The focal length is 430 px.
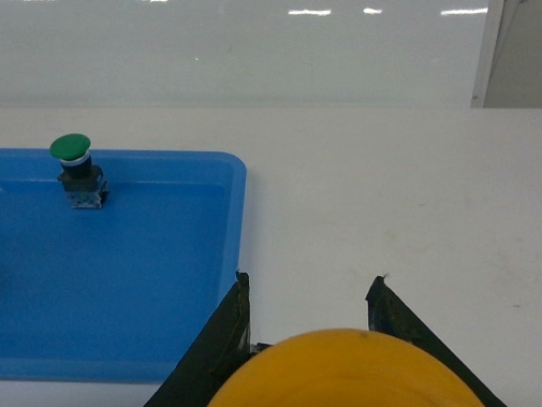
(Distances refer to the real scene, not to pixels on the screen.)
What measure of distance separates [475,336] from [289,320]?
156 millimetres

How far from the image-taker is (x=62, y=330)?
13.86 inches

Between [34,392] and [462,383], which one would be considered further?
[34,392]

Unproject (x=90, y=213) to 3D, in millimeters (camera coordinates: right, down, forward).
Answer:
(-189, 10, 450)

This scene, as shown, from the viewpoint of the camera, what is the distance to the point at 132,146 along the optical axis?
0.541 m

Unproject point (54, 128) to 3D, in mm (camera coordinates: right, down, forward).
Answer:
(-292, -101, 574)

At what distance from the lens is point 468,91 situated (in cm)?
63.7

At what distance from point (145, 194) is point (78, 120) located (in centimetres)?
20.4

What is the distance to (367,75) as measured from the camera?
2.040ft

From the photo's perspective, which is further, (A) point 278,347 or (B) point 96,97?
(B) point 96,97

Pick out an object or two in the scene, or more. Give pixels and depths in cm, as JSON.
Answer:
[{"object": "big yellow button cap", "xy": [348, 396], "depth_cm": 6.4}, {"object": "tray", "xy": [237, 213], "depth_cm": 41.2}]

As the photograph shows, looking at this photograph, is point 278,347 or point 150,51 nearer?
point 278,347

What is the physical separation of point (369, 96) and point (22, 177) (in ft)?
1.554

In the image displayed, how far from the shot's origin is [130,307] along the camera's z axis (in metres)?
0.369

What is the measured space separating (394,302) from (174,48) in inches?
23.06

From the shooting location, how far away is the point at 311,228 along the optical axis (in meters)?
0.443

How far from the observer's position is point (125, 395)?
31.6cm

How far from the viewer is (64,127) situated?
0.577m
